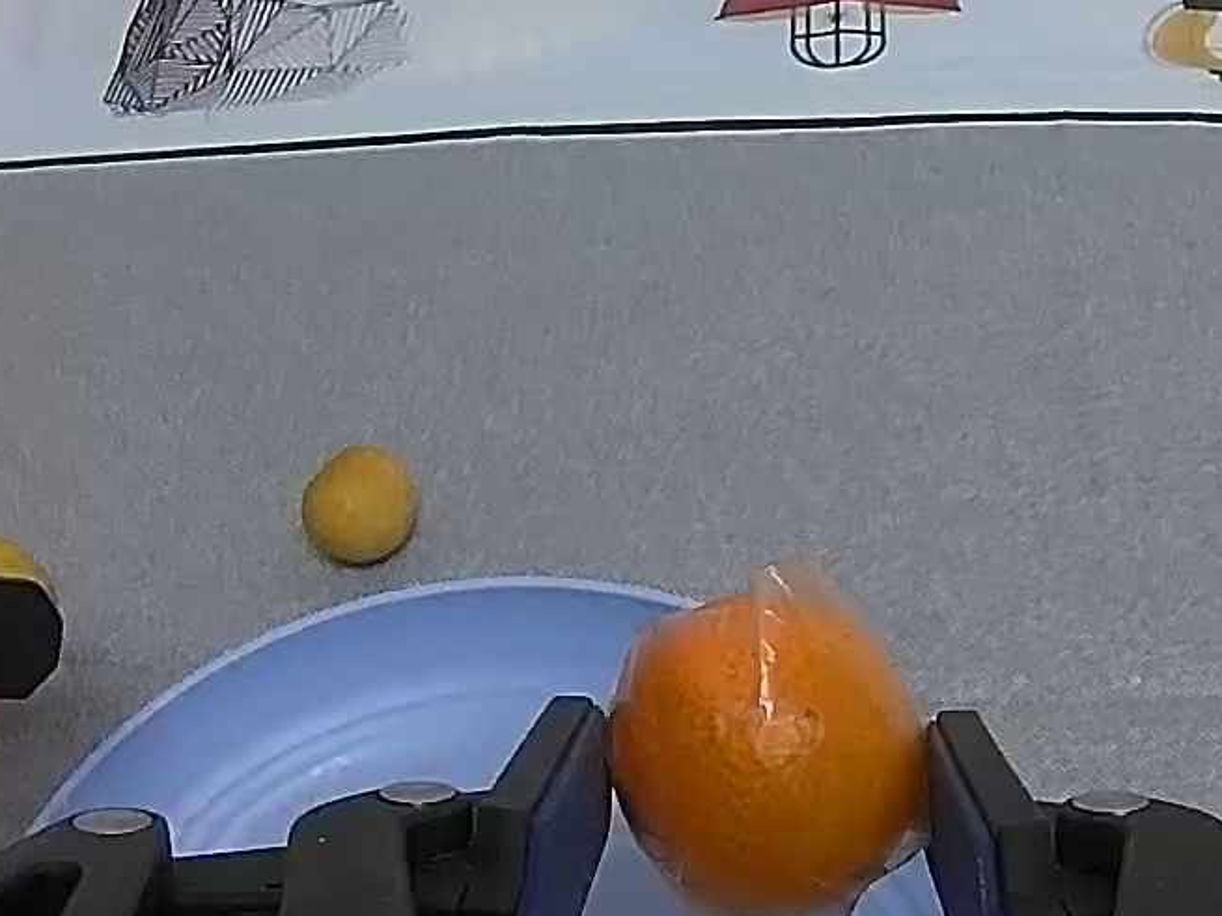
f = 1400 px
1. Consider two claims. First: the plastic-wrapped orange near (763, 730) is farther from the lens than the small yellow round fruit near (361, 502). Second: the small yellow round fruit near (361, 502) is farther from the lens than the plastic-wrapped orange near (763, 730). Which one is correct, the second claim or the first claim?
The second claim
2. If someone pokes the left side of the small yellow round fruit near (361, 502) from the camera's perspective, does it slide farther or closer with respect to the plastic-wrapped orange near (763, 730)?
Closer
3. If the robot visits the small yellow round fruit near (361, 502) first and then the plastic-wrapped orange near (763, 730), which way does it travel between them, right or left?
Right
